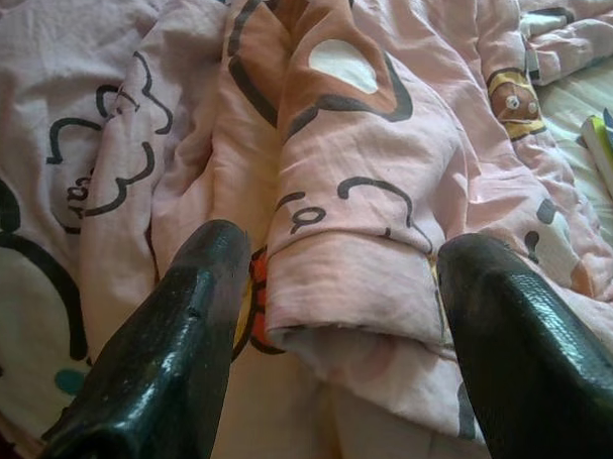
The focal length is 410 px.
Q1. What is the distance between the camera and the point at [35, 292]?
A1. 9.5 in

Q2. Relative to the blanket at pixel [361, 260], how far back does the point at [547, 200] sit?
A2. 4.0 in

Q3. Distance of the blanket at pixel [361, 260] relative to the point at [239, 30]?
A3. 8.0 in

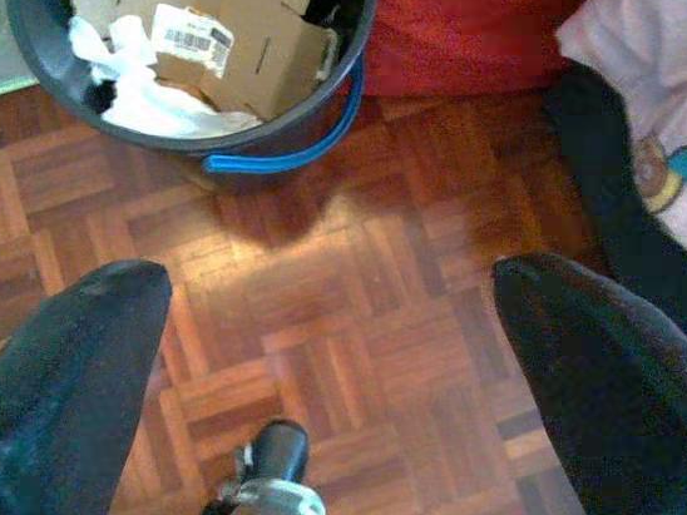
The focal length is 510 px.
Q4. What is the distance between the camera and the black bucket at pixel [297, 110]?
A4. 16.0 in

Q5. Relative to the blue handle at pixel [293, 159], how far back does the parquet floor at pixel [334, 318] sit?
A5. 6.9 in

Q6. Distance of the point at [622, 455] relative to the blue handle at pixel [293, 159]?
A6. 17.0 in

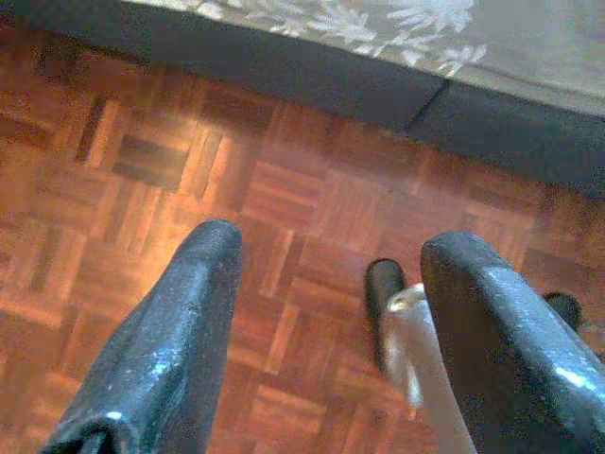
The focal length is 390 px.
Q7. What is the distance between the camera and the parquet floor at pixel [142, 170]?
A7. 27.4 in

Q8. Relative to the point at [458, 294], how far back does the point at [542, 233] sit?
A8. 23.6 in

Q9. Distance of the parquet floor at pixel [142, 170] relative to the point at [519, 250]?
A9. 27.9 in

